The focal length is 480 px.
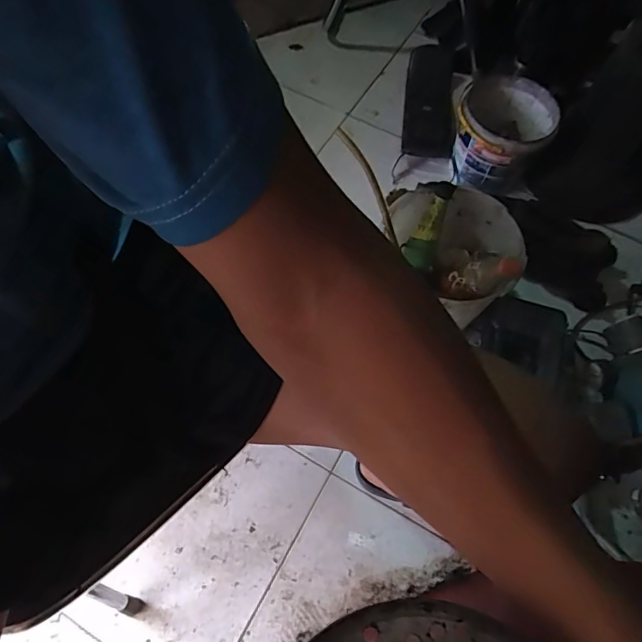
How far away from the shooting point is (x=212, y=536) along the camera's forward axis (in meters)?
0.82

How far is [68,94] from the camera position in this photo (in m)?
0.14

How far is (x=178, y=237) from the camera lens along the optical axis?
17.0 cm

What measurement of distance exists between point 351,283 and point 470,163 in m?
1.04

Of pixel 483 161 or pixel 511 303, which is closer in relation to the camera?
pixel 511 303

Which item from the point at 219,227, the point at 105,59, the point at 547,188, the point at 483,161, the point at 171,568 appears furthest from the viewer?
the point at 547,188

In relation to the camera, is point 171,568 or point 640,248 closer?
point 171,568

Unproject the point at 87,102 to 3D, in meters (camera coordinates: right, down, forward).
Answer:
(-0.067, -0.063, 0.137)

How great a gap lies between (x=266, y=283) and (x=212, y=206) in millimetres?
36

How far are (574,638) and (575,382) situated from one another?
2.555 feet

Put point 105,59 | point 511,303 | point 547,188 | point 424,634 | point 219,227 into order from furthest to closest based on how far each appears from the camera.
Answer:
point 547,188, point 511,303, point 424,634, point 219,227, point 105,59

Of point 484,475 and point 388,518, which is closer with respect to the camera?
point 484,475

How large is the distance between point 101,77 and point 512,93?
1230mm

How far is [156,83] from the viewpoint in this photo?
0.13 meters

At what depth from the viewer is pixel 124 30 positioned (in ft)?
0.41

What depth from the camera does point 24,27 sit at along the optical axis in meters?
0.12

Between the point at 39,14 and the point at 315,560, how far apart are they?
84.2 cm

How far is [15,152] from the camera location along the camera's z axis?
10.41 inches

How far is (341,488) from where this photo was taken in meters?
0.86

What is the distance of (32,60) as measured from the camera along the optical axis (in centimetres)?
13.0

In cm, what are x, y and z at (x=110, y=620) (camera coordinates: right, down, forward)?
(-34.0, 48.4, 77.0)

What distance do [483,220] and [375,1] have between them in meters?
1.08

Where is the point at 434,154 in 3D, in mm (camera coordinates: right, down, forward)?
(284, -416, 1194)
